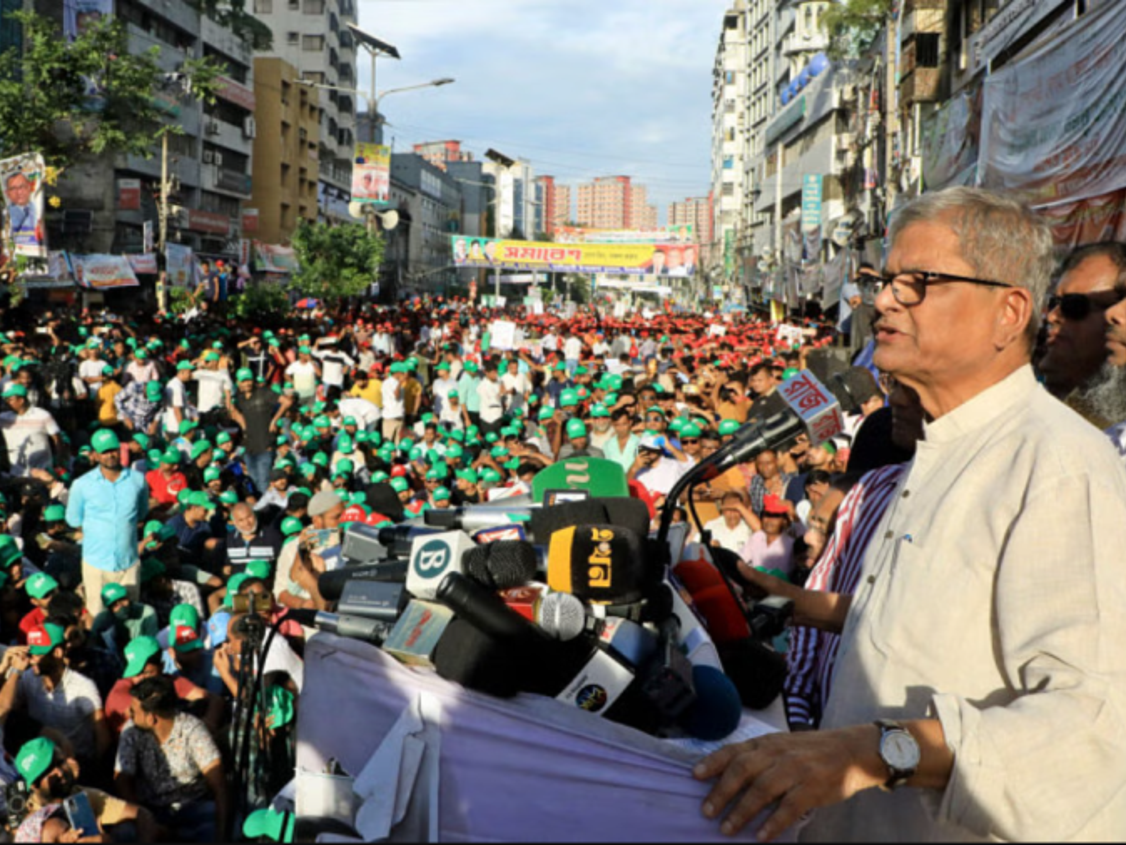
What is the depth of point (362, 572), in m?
2.44
